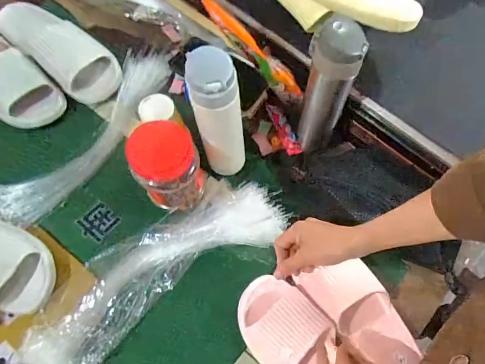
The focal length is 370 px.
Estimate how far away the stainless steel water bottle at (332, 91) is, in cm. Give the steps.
Edge pixels: (353, 20), (302, 151)
Real size ≈ 21.0 cm
Size in the image = √((353 − 302)² + (151 − 20)²) = 141 px
Distance = focal length × real size ÷ size in the image = 370 × 21.0 ÷ 141 = 55.1 cm
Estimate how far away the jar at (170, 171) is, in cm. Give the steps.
Edge pixels: (169, 120), (170, 211)
Real size ≈ 13.5 cm
Size in the image = √((170 − 169)² + (211 − 120)²) = 91 px
Distance = focal length × real size ÷ size in the image = 370 × 13.5 ÷ 91 = 54.9 cm
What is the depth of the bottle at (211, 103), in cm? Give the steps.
Edge pixels: (204, 45), (230, 176)
Real size ≈ 19.1 cm
Size in the image = √((230 − 204)² + (176 − 45)²) = 134 px
Distance = focal length × real size ÷ size in the image = 370 × 19.1 ÷ 134 = 52.7 cm
